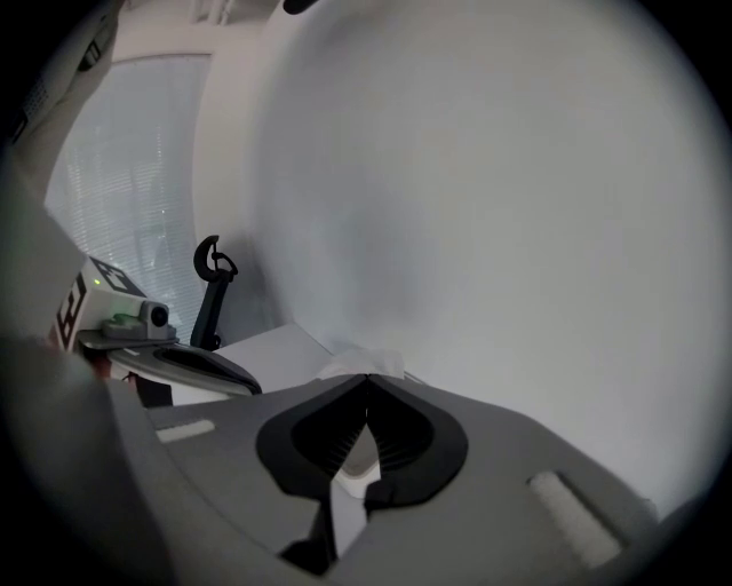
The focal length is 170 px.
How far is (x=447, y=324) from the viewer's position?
0.537 ft

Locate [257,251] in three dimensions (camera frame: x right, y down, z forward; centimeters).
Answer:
(-49.7, -18.0, 70.2)

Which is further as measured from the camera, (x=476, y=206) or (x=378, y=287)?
(x=378, y=287)

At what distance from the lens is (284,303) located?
583 mm

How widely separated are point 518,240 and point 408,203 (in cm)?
10.5

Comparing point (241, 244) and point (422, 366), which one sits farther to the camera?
point (241, 244)

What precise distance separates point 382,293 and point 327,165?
217 millimetres

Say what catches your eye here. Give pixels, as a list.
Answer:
- tissue (364, 362)

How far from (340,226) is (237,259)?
3.139ft

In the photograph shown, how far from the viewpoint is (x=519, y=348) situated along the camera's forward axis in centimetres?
11.5

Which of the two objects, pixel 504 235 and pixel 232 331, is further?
pixel 232 331

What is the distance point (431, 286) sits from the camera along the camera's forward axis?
0.549ft

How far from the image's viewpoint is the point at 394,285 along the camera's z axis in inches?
8.00

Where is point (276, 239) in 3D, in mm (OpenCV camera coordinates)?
(-282, -158, 488)

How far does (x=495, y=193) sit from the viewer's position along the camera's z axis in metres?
0.10

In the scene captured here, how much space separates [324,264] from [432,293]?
21.0 centimetres

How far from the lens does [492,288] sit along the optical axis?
125 mm

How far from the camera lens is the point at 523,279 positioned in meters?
0.10
